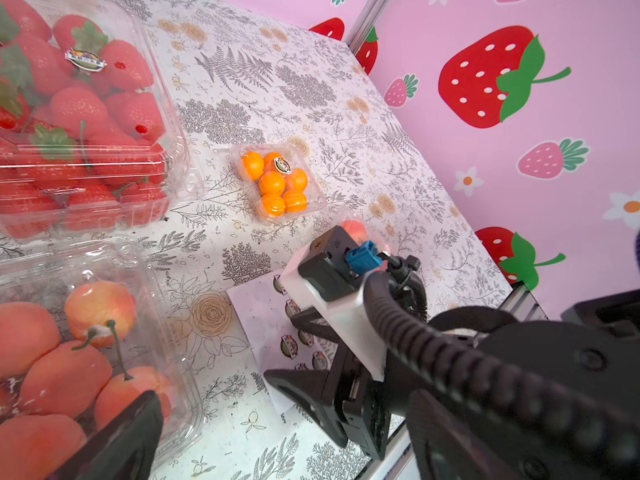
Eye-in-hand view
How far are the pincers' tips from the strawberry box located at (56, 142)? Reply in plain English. The straight-line distance between the gripper tips and the strawberry box located at (56, 142) is 22.2 centimetres.
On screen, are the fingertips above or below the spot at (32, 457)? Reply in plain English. The fingertips appear above the spot at (32, 457) in the photo.
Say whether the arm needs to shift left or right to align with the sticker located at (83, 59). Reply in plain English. From the hand's current position, the sticker located at (83, 59) is to the left.
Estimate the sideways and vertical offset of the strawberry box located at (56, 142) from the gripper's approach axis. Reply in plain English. The sideways and vertical offset from the gripper's axis to the strawberry box located at (56, 142) is 16.2 centimetres to the left and 6.3 centimetres up.
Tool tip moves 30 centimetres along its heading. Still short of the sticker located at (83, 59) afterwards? no
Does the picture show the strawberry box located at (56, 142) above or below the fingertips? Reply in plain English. In the picture, the strawberry box located at (56, 142) is above the fingertips.
